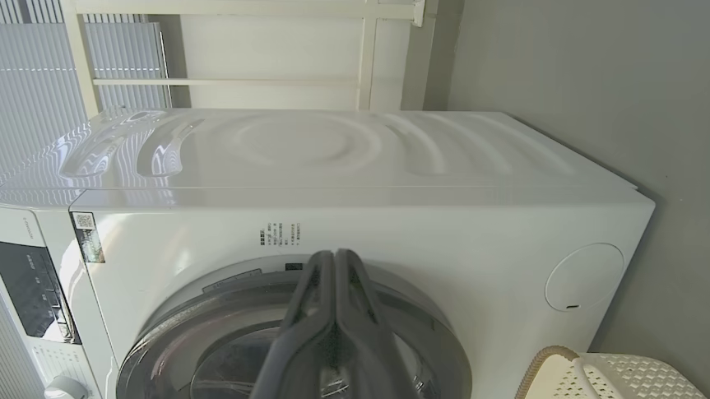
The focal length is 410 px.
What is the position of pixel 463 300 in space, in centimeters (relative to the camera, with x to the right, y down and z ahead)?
(13.3, 12.4, 50.7)

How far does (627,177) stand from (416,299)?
0.328 m

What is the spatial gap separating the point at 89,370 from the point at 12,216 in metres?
0.228

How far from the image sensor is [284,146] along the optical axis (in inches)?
21.07

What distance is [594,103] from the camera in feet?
1.983

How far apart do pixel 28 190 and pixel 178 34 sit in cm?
68.2

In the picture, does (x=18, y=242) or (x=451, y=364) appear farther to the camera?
(x=451, y=364)

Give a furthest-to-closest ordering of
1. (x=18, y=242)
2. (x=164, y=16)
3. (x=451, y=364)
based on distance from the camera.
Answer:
(x=164, y=16) → (x=451, y=364) → (x=18, y=242)

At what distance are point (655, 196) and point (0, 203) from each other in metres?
0.728

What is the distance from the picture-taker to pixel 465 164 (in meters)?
0.518

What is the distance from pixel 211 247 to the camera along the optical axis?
420 mm

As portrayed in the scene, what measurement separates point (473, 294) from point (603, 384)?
0.564 ft

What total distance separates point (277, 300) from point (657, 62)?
0.523 metres

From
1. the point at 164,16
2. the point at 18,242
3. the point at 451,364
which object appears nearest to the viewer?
the point at 18,242

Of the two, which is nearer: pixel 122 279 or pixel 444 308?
pixel 122 279

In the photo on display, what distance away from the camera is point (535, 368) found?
0.538 m

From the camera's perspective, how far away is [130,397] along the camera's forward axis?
1.470ft

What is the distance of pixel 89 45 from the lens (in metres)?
0.897

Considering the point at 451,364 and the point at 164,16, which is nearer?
the point at 451,364

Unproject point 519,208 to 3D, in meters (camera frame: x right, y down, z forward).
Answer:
(0.175, 0.010, 0.446)

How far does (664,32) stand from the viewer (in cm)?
48.7

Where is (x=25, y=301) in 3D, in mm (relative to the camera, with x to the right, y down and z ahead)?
(-377, 118, 429)

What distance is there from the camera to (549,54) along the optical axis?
0.701m
